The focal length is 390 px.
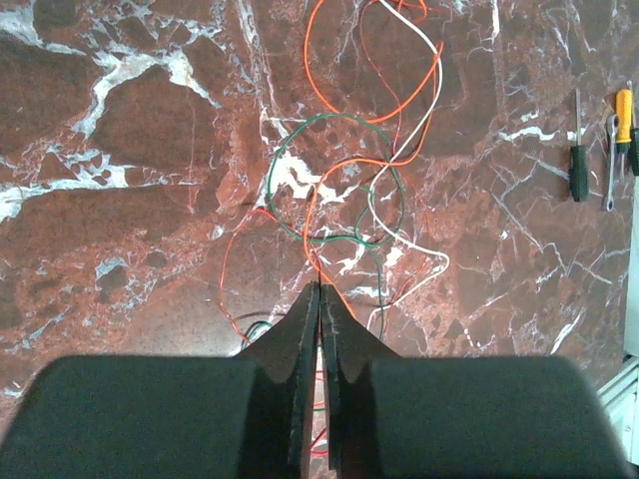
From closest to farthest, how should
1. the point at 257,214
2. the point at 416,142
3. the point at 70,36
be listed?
the point at 70,36, the point at 257,214, the point at 416,142

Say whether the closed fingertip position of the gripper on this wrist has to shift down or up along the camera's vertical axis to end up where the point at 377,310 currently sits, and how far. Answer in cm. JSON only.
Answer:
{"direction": "down", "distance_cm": 4.6}

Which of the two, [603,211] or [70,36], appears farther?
[603,211]

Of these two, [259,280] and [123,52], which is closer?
[123,52]

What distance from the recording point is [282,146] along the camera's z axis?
0.943 ft

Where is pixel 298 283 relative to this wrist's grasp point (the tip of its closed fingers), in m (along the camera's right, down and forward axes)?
(-0.012, 0.016, 0.161)

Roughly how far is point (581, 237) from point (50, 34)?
2.054ft

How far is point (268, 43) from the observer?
0.891ft

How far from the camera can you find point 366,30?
31.4cm

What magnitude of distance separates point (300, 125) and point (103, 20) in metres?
0.136

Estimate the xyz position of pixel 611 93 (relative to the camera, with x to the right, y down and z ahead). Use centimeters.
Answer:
(40.9, -20.7, 54.3)

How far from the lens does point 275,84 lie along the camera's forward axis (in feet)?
0.913

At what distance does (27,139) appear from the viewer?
20.8 centimetres

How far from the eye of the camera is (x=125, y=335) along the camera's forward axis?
247 millimetres

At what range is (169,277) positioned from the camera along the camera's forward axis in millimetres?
257

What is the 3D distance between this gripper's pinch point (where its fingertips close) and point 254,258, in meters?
0.144

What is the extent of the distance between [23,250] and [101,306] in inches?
2.04

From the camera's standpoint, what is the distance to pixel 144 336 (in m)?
0.253

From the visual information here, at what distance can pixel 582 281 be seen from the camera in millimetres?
567

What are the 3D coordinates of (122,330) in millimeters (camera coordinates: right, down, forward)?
(-126, 57, 246)

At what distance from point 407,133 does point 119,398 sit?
350 mm

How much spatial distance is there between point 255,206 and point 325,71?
0.118 metres

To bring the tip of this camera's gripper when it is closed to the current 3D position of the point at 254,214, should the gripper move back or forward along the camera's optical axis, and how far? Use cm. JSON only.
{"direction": "forward", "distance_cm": 13.3}

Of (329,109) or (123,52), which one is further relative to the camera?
(329,109)

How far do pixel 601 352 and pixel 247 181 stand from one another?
2.178ft

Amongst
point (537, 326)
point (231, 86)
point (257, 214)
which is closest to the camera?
point (231, 86)

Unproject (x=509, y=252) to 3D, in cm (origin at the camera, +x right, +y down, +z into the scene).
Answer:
(22.3, 1.4, 45.9)
